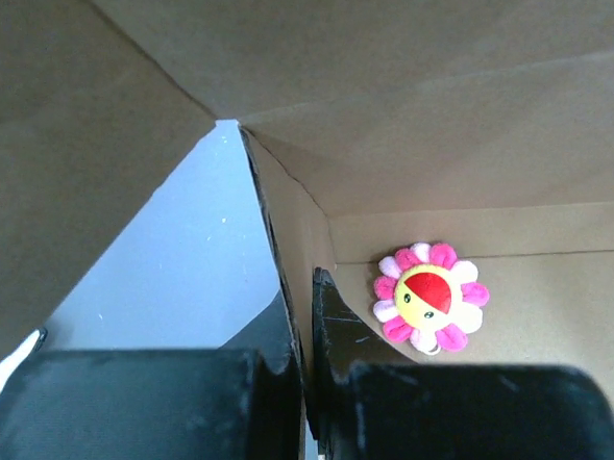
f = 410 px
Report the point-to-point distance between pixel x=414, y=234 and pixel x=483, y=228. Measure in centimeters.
~4.3 centimetres
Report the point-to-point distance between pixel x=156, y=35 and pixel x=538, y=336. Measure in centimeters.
~25.3 centimetres
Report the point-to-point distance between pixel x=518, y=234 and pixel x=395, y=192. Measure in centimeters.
~10.3 centimetres
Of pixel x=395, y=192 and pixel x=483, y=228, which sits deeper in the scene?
Pixel x=483, y=228
